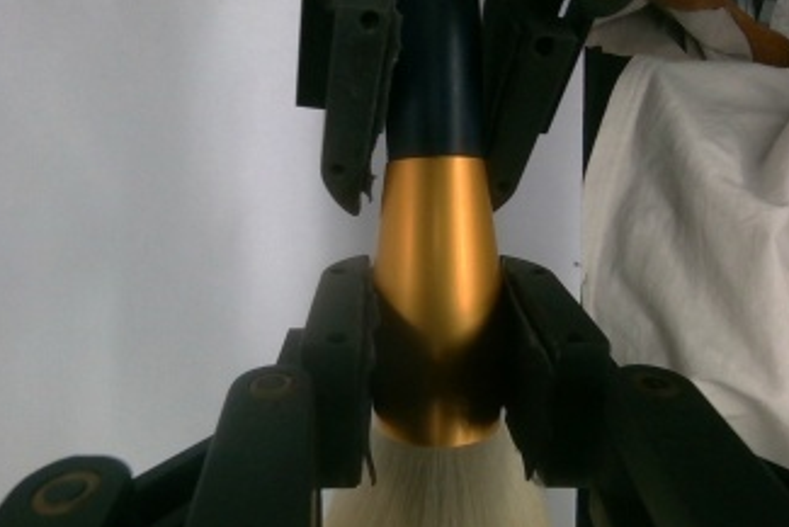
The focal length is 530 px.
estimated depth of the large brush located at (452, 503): 0.07 m.
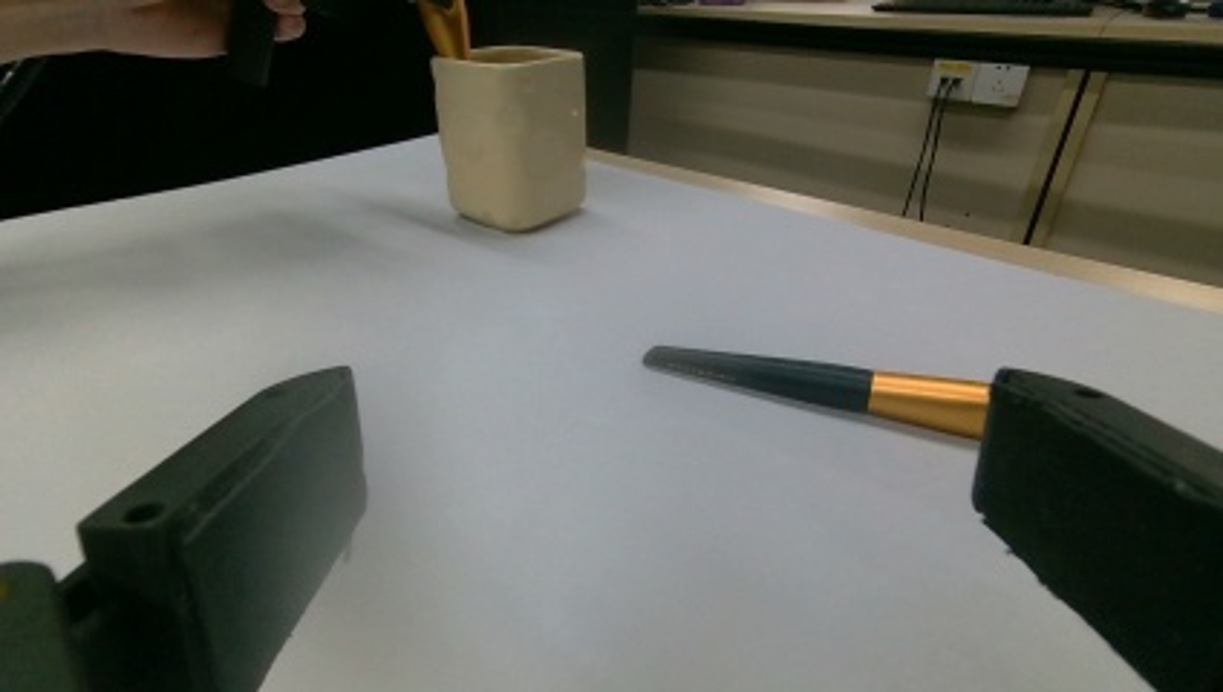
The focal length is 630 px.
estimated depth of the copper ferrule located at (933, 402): 0.24 m.
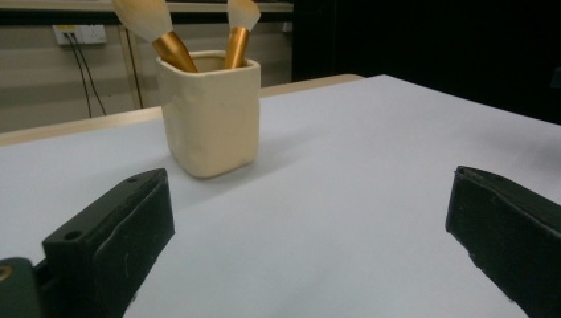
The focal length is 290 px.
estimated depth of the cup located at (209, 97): 0.25 m.
